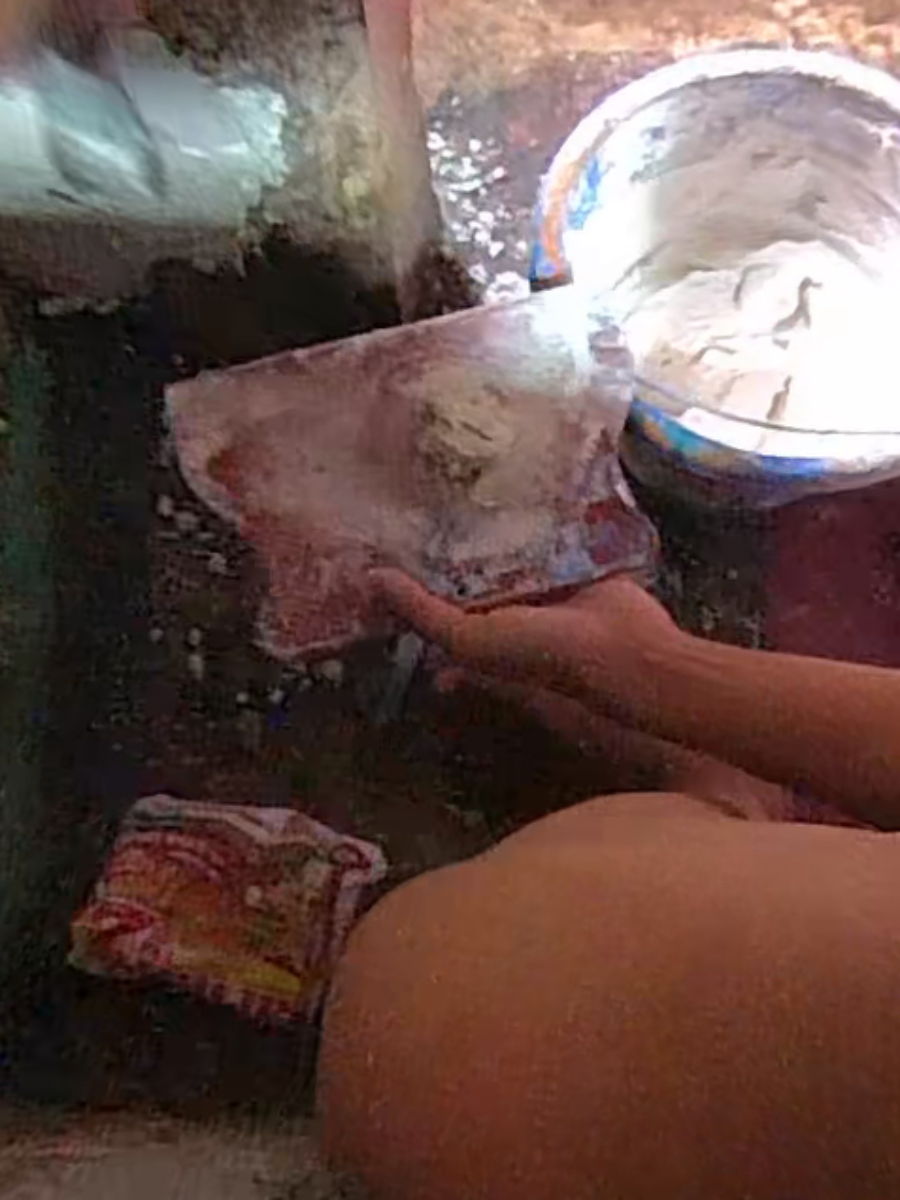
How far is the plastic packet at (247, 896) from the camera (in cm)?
55.8
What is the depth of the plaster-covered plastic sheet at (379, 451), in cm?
47.6
